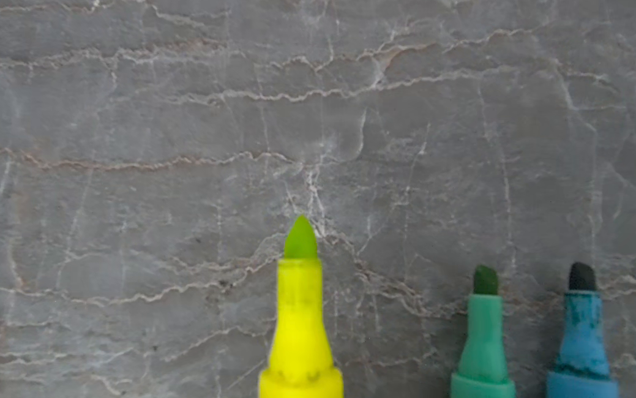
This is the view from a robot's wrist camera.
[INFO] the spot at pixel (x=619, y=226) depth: 11.7 cm
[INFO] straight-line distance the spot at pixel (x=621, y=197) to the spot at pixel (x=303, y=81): 9.3 cm
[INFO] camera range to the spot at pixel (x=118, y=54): 12.5 cm
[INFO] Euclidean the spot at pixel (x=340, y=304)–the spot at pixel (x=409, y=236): 2.6 cm
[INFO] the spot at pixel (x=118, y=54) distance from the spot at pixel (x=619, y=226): 15.0 cm
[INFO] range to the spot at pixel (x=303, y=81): 12.4 cm
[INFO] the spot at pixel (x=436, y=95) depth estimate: 12.3 cm
